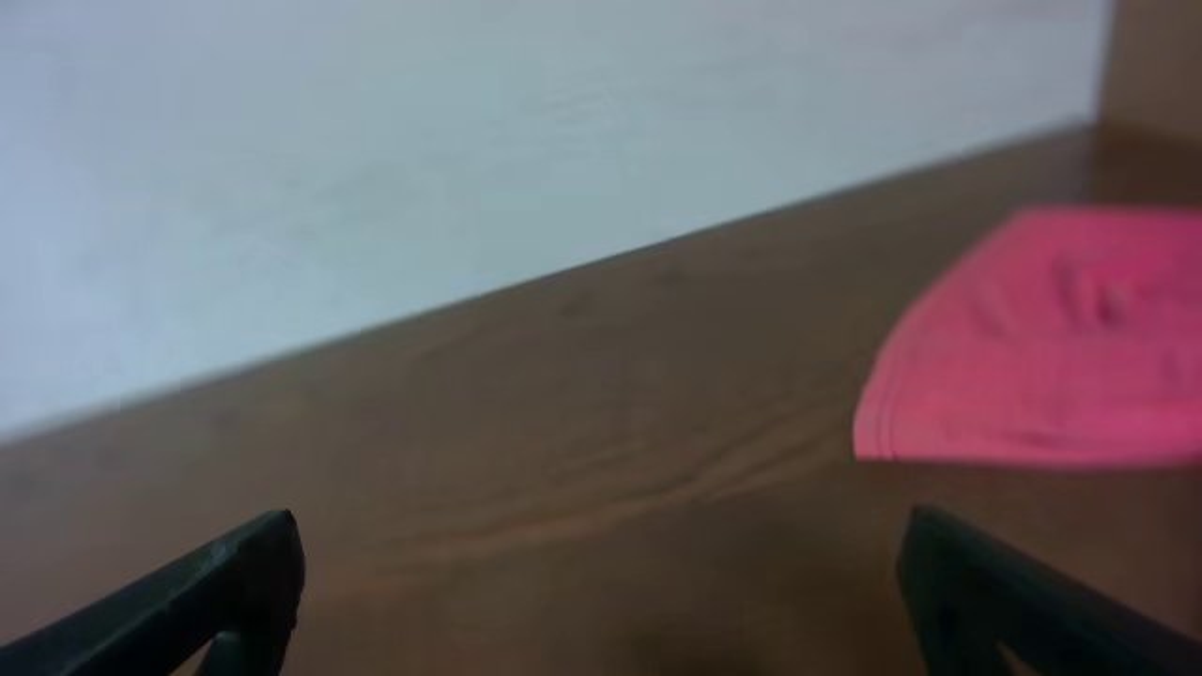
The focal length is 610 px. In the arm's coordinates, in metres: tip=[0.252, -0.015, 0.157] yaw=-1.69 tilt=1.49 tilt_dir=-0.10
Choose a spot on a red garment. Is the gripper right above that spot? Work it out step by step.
Red garment: pixel (1052, 348)
Going straight down, the gripper lands: below the image
Offset right in the image: about 0.219 m
Offset up in the image: about 0.229 m
Image right, in the arm's axes = (cos(yaw), sin(yaw)) = (cos(-1.69), sin(-1.69)) = (-0.119, -0.993)
Image up, in the arm's axes = (-sin(yaw), cos(yaw)) = (0.993, -0.119)
Move = offset right * image right + offset up * image up = 0.219 * (-0.119, -0.993) + 0.229 * (0.993, -0.119) = (0.201, -0.245) m
Goal = tip + move = (0.252, -0.015) + (0.201, -0.245) = (0.453, -0.260) m
Distance to move = sqrt(0.201^2 + (-0.245)^2) = 0.317 m
Lined up (within 0.02 m)? 0.317 >= 0.02, so no
